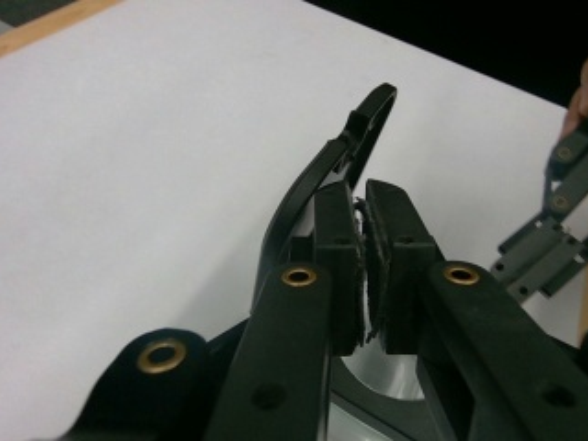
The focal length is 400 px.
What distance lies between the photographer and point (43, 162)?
0.959 ft

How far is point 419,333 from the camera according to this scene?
0.08 meters

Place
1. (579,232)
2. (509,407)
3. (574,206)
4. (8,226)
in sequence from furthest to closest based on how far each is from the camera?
1. (579,232)
2. (8,226)
3. (574,206)
4. (509,407)

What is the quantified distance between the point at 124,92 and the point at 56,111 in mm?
52

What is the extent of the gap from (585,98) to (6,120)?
0.37 m

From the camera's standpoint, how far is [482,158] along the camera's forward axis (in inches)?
13.68

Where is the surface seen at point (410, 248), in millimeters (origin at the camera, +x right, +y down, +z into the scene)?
(24, 6, 79)

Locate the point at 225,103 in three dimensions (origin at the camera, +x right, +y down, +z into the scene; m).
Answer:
(-0.059, -0.101, 0.351)

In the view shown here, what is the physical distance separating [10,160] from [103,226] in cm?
8.9

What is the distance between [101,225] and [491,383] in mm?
264

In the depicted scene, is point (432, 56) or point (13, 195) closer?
point (13, 195)

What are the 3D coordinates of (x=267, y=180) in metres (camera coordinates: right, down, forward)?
(-0.019, -0.030, 0.305)

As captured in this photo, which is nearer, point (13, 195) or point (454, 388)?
point (454, 388)

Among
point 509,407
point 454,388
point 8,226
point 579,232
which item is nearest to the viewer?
point 509,407

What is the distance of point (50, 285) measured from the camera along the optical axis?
0.24 meters

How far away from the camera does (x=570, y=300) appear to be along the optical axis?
0.27 m

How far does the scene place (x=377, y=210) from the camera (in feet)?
0.32

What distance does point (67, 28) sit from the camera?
1.277 ft

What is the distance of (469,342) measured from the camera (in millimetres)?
57

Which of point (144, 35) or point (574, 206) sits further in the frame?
point (144, 35)

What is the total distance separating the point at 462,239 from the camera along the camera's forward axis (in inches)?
11.46

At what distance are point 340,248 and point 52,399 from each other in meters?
0.20

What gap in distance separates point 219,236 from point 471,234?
187 mm
